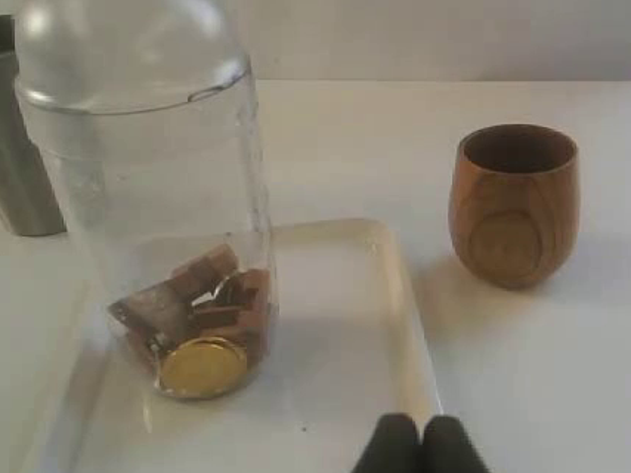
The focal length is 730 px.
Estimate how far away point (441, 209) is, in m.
0.537
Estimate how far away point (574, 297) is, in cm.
44.3
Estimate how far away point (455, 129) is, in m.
0.659
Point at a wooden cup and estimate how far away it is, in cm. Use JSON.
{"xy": [516, 204], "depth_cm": 41.1}
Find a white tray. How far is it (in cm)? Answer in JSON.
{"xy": [339, 460], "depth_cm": 33.9}
